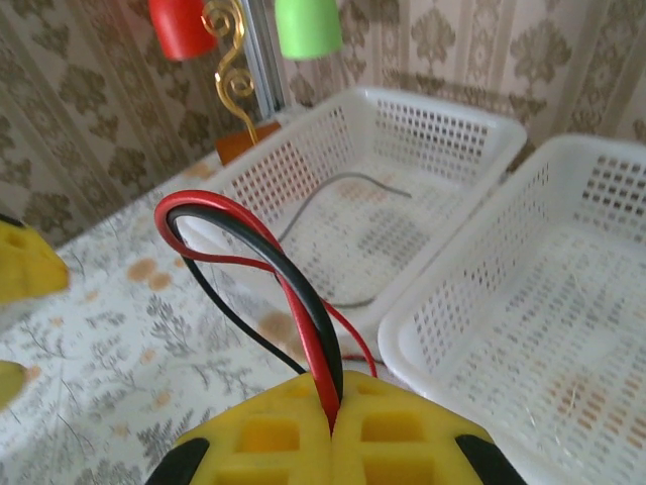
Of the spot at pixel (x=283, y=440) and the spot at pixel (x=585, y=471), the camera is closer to the spot at pixel (x=283, y=440).
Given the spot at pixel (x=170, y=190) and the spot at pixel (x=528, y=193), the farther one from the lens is the spot at pixel (x=170, y=190).
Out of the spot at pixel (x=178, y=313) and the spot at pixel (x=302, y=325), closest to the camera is the spot at pixel (x=302, y=325).
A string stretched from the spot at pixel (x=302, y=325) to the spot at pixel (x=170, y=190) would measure 0.62 metres.
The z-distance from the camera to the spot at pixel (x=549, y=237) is 0.45 metres.
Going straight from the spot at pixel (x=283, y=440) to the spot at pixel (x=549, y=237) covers 0.47 metres.
